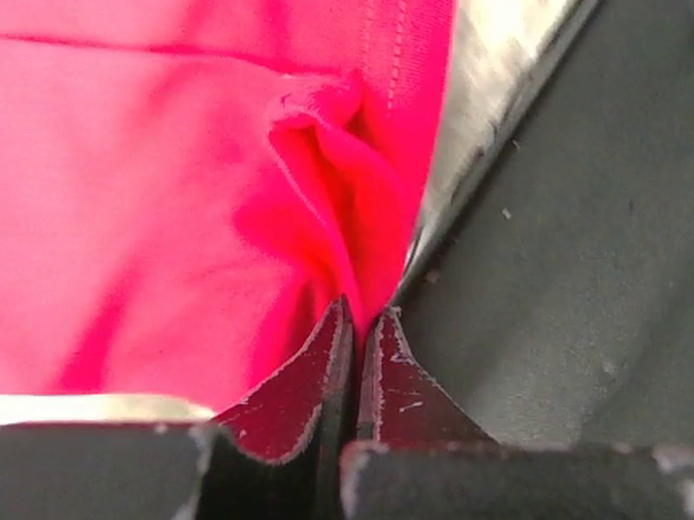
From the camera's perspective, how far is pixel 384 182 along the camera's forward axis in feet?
0.503

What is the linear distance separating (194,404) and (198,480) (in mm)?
130

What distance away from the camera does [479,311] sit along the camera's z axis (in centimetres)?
17.1

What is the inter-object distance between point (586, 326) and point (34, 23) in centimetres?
16.3

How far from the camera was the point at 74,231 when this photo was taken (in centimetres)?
15.9

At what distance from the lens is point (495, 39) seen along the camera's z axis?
166mm

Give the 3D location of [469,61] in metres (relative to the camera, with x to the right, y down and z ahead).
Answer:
(0.033, -0.053, 0.166)

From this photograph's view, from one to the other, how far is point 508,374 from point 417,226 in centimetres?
4.8

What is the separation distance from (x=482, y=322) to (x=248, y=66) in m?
0.091

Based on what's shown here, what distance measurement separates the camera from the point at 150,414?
0.165m

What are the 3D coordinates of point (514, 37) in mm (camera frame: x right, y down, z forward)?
(46, -60, 166)

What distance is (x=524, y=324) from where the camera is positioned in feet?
0.563

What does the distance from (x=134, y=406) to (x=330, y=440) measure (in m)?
0.103

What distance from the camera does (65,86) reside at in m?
0.157

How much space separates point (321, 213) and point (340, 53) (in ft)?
0.140

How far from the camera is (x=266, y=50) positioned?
16.0 cm

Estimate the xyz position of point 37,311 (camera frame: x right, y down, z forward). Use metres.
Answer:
(-0.075, 0.013, 0.160)

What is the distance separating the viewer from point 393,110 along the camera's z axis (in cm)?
15.9
